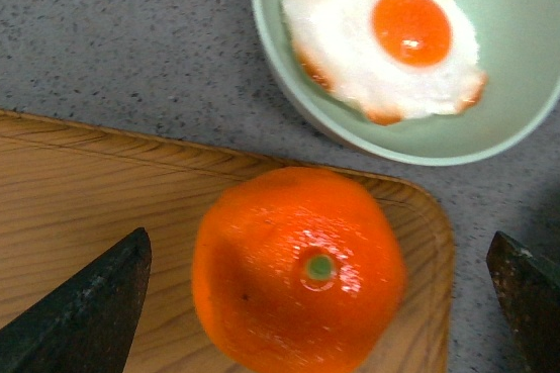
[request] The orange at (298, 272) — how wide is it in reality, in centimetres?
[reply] 7 cm
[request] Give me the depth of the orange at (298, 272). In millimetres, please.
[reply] 113 mm
